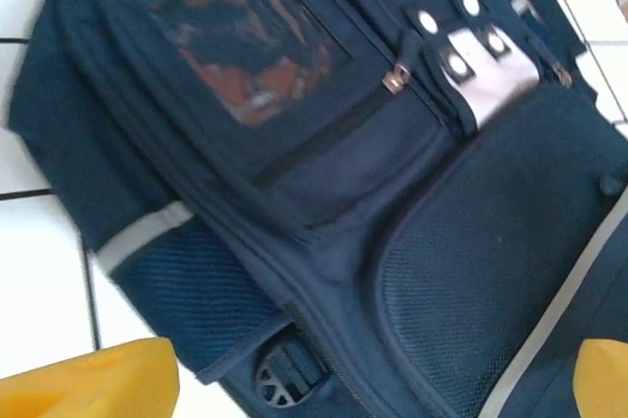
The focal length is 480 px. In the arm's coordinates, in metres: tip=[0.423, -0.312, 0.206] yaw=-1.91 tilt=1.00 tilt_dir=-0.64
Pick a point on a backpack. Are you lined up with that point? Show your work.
Backpack: at (347, 173)
Where the gripper would land, going straight down: (234, 401)
Offset right in the picture: about 0.033 m
Offset up in the picture: about 0.103 m
Picture right, in the arm's axes = (cos(yaw), sin(yaw)) = (cos(-1.91), sin(-1.91)) = (-0.333, -0.943)
Picture up, in the arm's axes = (-sin(yaw), cos(yaw)) = (0.943, -0.333)
Move = offset right * picture right + offset up * picture up = 0.033 * (-0.333, -0.943) + 0.103 * (0.943, -0.333) = (0.086, -0.065) m
New position = tip + move = (0.423, -0.312) + (0.086, -0.065) = (0.509, -0.377) m
Length of the move = sqrt(0.086^2 + (-0.065)^2) = 0.108 m
Lined up (within 0.02 m)? 0.108 >= 0.02, so no
